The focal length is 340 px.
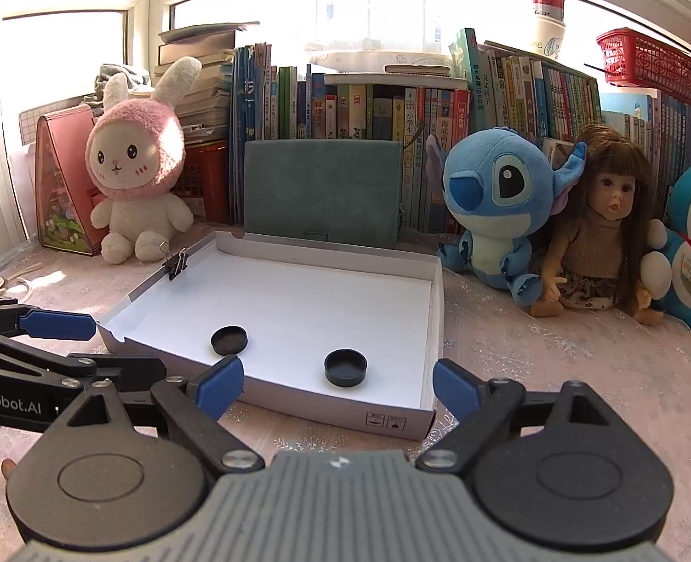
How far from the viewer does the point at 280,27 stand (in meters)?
0.610

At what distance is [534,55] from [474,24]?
199mm

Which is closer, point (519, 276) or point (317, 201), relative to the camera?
point (519, 276)

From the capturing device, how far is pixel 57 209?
43.7 centimetres

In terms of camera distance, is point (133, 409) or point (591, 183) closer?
point (133, 409)

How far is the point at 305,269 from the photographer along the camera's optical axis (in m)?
0.420

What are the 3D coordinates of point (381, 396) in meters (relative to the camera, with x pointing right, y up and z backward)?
(0.028, -0.089, -0.252)

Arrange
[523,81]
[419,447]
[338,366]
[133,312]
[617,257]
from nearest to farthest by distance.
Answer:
[419,447] → [338,366] → [133,312] → [617,257] → [523,81]

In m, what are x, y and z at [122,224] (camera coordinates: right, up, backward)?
(-0.329, 0.083, -0.425)

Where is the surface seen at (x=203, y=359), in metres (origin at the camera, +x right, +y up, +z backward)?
(-0.124, -0.069, -0.278)

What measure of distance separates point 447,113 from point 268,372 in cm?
40.5

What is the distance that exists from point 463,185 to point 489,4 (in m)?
0.483

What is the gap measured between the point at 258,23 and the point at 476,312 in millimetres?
540

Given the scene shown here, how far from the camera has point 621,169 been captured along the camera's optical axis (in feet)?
0.908

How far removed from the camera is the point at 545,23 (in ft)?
1.250

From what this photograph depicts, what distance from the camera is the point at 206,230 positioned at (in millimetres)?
512

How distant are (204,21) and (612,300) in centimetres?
98.5

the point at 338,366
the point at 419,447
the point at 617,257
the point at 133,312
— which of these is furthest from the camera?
the point at 617,257

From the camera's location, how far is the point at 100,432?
54 millimetres

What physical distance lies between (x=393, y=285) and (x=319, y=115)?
0.909 ft

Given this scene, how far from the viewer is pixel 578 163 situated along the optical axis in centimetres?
29.9

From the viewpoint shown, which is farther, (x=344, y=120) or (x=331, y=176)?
(x=344, y=120)

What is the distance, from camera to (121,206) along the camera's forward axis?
41.6 centimetres
